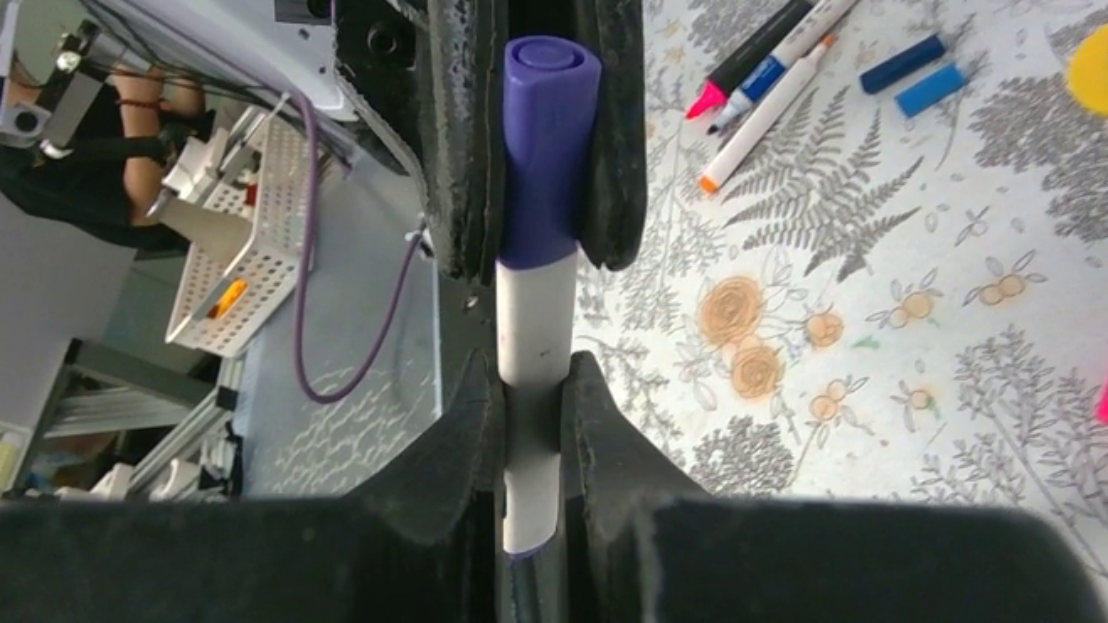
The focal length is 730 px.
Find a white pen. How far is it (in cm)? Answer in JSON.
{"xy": [797, 78], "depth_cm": 41.9}
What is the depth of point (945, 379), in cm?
29.7
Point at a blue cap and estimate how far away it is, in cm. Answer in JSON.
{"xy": [945, 79], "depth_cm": 34.9}
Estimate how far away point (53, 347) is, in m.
2.14
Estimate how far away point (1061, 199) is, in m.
0.29
